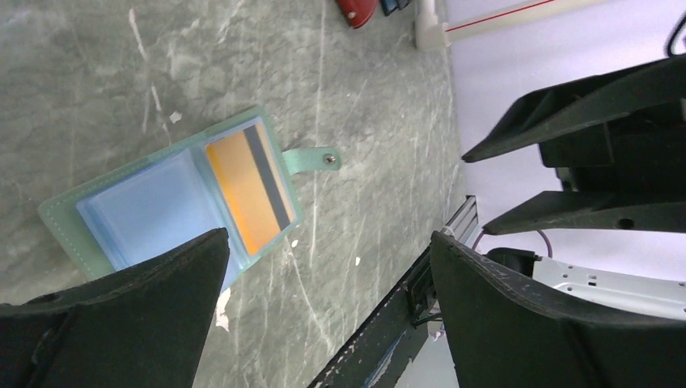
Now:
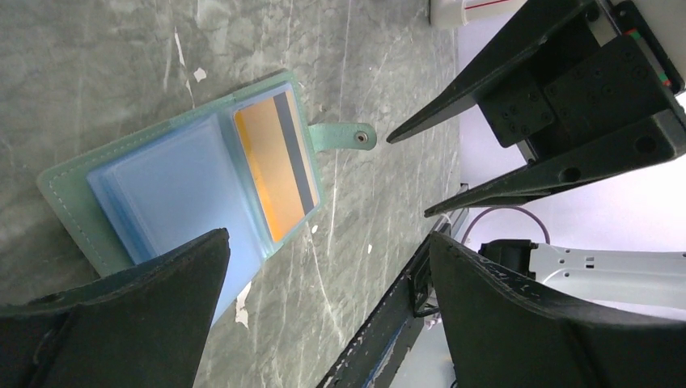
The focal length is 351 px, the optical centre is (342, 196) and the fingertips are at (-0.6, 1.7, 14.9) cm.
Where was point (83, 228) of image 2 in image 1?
[74, 245]
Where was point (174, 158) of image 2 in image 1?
[149, 187]
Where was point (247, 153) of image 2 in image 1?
[219, 180]
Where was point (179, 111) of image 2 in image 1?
[157, 148]
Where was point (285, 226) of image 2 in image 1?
[261, 241]
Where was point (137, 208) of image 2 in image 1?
[118, 228]
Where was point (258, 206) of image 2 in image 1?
[232, 224]
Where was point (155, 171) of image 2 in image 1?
[133, 199]
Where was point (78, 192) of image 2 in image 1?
[70, 217]
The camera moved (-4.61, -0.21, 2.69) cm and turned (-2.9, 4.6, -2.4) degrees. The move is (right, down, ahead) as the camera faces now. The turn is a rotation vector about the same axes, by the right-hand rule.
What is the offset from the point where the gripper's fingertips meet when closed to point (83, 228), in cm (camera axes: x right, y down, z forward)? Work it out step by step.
Match in image 1: (74, 245)
Lens distortion: small
With the camera's turn undone = (74, 245) rotated by (2.9, -4.6, 2.4) degrees = (26, 217)
Parallax in x = 26 - 83 = -57 px
Pixels from centre = 26 - 342 = -316 px
Depth = (focal length × move right - pixels from centre × move ahead) / parallax = (351 × (-4.61) - (-316) × 2.69) / (-57) = (-1618.11 - (-850.04)) / (-57) = -768.07 / (-57) = 13.5 cm
Right of the camera ≈ -10.1 cm
Down from the camera ≈ 1.3 cm
From the fingertips = (right, down, depth) - fingertips = (-10.1, 1.3, 13.5) - (-0.6, 1.7, 14.9) = (-9.5, -0.4, -1.4) cm
If I closed now, would that point be between the fingertips? no
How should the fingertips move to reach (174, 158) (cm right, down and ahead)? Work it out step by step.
Match in image 1: (149, 187)
Lens distortion: small
With the camera's turn undone = (149, 187) rotated by (2.9, -4.6, 2.4) degrees = (111, 159)
Parallax in x = 111 - 174 = -63 px
Pixels from centre = 111 - 342 = -231 px
Depth = (focal length × move right - pixels from centre × move ahead) / parallax = (351 × (-4.61) - (-231) × 2.69) / (-63) = (-1618.11 - (-621.39)) / (-63) = -996.72 / (-63) = 15.8 cm
Right of the camera = (x - centre x) × depth / focal length = (174 - 342) × 15.8 / 351 = -7.6 cm
Down from the camera = (y - centre y) × depth / focal length = (158 - 196) × 15.8 / 351 = -1.7 cm
From the fingertips = (right, down, depth) - fingertips = (-7.6, -1.7, 15.8) - (-0.6, 1.7, 14.9) = (-7.0, -3.4, 0.9) cm
If I closed now, would that point be between the fingertips? no
